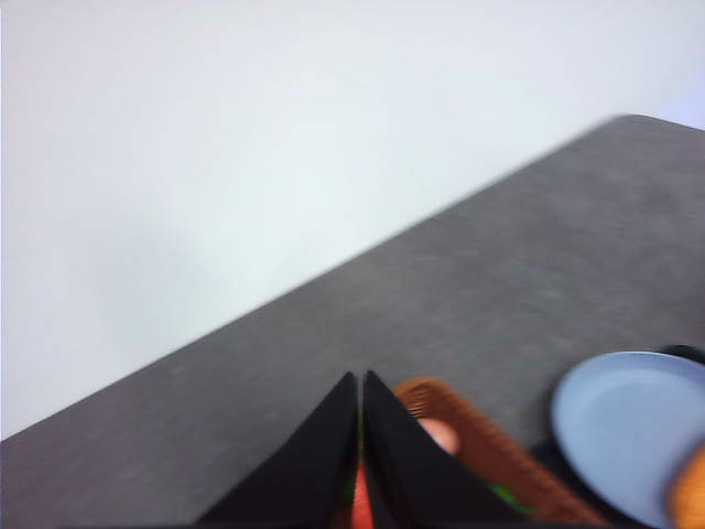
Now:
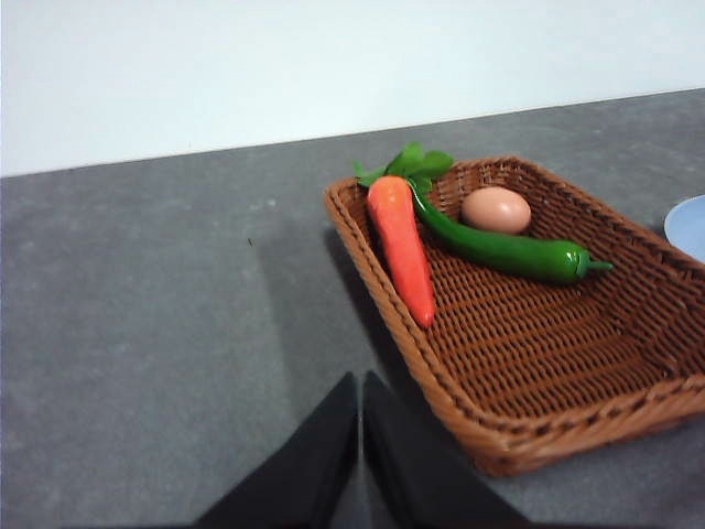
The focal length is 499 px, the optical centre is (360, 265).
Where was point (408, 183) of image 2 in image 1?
hidden
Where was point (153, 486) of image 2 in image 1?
out of view
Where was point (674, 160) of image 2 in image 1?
[539, 283]
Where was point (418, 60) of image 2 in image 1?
[302, 232]
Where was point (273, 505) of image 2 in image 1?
on the gripper
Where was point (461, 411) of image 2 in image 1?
out of view
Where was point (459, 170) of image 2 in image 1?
hidden
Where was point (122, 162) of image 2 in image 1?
[48, 424]
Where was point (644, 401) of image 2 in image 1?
out of view
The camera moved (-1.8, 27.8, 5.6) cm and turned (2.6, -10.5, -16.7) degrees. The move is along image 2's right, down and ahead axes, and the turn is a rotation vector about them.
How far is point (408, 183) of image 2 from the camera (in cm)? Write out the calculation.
Same point in image 1: hidden, so can't triangulate
Depth by eye ~ 41.7 cm
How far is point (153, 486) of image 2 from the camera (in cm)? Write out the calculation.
Same point in image 1: out of view, so can't triangulate
Depth by eye ~ 26.6 cm
